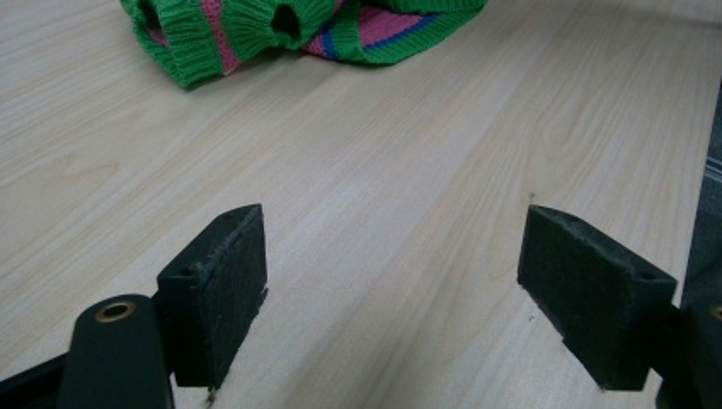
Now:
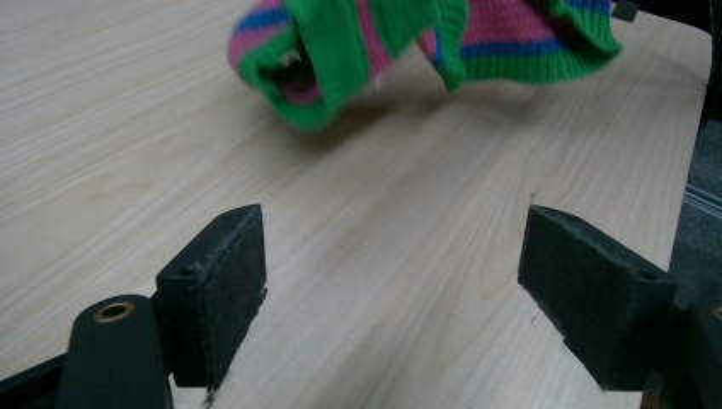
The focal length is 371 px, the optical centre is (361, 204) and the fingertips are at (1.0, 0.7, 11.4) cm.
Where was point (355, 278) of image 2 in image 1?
[349, 263]
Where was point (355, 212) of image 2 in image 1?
[349, 188]
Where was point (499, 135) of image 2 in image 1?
[505, 99]
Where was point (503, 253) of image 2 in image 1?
[511, 230]
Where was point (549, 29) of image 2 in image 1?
out of view
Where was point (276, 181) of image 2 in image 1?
[261, 156]
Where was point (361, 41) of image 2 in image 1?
out of view
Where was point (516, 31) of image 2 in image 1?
out of view
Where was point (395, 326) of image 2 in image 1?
[396, 315]
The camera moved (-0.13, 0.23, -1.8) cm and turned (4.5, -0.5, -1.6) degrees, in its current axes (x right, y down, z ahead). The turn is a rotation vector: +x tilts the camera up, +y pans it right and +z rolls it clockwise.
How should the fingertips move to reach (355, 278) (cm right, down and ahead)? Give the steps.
Match in image 1: (349, 263)
Lens distortion: small
Corrected for the turn = (349, 263) rotated by (-4.5, 0.5, 1.6) degrees = (350, 293)
Shift in y = 293 - 278 = 15 px
Pixels from centre = 293 - 204 = 89 px
Depth = (focal length * move down - pixels from centre * move ahead) / shift = (371 * 0.23 - 89 * (-1.8)) / 15 = (85.33 - (-160.2)) / 15 = 245.53 / 15 = 16.4 cm
Right of the camera = (x - centre x) * depth / focal length = (355 - 361) * 16.4 / 371 = -0.3 cm
Down from the camera = (y - centre y) * depth / focal length = (278 - 204) * 16.4 / 371 = 3.3 cm
Offset = (right, down, depth) - fingertips = (-0.3, 3.3, 16.4) - (1.0, 0.7, 11.4) = (-1.3, 2.6, 5.0) cm
Between the fingers? no
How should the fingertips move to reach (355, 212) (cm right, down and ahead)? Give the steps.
Match in image 1: (349, 188)
Lens distortion: small
Corrected for the turn = (349, 188) rotated by (-4.5, 0.5, 1.6) degrees = (352, 217)
Shift in y = 217 - 212 = 5 px, too small to triangulate
Depth: about 19.2 cm
Right of the camera = (x - centre x) * depth / focal length = (355 - 361) * 19.2 / 371 = -0.3 cm
Down from the camera = (y - centre y) * depth / focal length = (212 - 204) * 19.2 / 371 = 0.4 cm
Offset = (right, down, depth) - fingertips = (-0.3, 0.4, 19.2) - (1.0, 0.7, 11.4) = (-1.3, -0.3, 7.8) cm
Between the fingers? no
